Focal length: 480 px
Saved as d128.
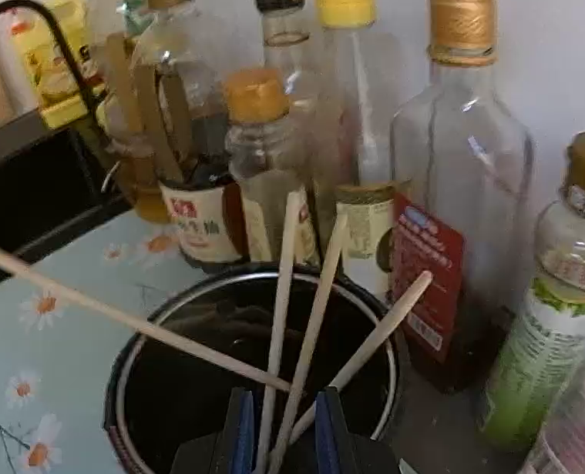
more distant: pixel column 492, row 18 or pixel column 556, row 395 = pixel column 556, row 395
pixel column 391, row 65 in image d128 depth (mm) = 290
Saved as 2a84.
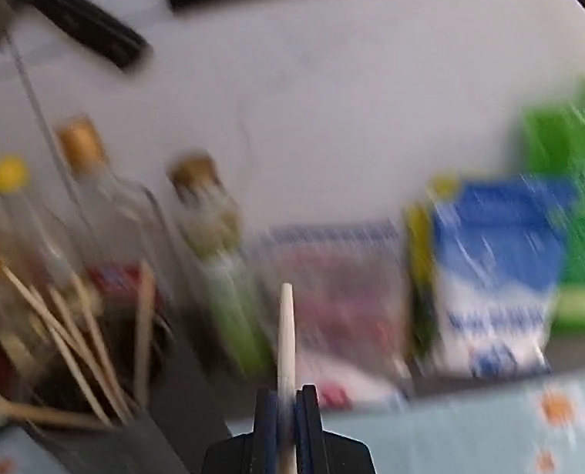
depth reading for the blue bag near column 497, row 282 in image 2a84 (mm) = 340
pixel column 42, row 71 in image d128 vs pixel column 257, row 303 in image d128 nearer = pixel column 257, row 303 in image d128
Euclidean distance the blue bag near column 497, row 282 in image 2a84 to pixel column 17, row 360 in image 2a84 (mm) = 396
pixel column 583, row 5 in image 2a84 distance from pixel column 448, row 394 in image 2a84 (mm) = 311
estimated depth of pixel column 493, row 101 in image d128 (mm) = 202
